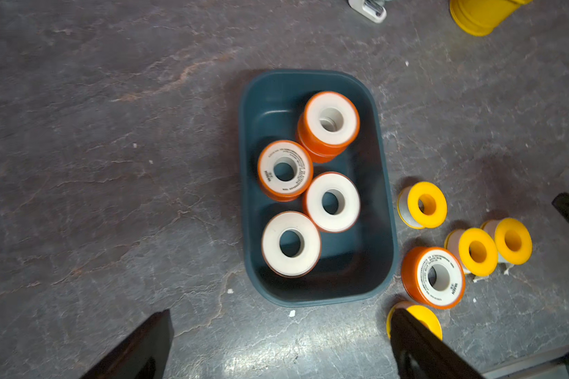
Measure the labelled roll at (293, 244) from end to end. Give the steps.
Physical span: about 7.0 cm
Edge pixels: (261, 244), (320, 244)
Span in the image = 320 - 261 = 59 px
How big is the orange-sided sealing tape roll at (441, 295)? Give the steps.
Physical span: about 7.7 cm
Edge pixels: (401, 278), (464, 278)
Span in the image = 464 - 401 = 63 px
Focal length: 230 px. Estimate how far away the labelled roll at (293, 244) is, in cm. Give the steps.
Depth = focal length * physical span / span in the image = 230 * 7.0 / 59 = 27.3 cm
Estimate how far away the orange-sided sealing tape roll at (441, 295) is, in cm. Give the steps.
Depth = focal length * physical span / span in the image = 230 * 7.7 / 63 = 28.1 cm
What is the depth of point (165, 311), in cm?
9.3
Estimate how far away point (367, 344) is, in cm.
28.9
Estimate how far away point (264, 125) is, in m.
0.32
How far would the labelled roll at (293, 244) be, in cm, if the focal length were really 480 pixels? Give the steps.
Depth = focal length * physical span / span in the image = 480 * 7.0 / 59 = 56.9 cm
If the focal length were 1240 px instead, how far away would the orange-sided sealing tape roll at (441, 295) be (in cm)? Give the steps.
Depth = focal length * physical span / span in the image = 1240 * 7.7 / 63 = 151.6 cm
